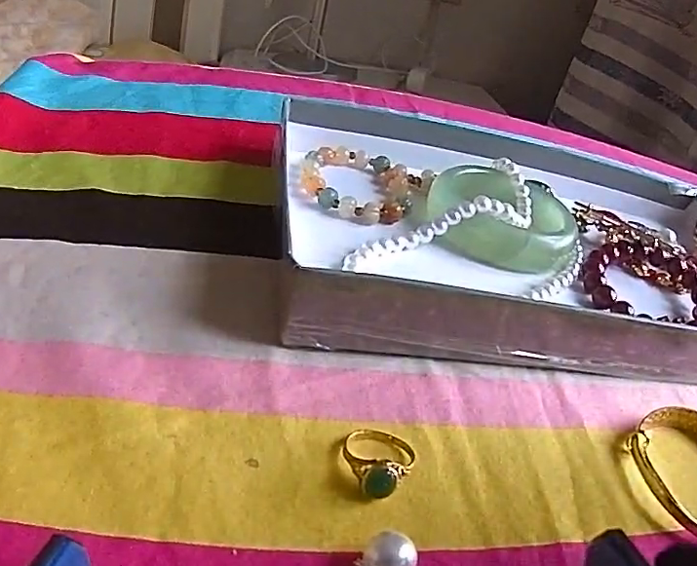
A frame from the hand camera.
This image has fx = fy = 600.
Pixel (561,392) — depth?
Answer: 21.5 centimetres
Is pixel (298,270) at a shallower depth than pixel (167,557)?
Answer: no
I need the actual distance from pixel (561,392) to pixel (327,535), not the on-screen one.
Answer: 11.3 centimetres
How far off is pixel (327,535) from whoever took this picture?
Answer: 14.7 centimetres
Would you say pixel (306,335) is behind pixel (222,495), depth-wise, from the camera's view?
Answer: yes
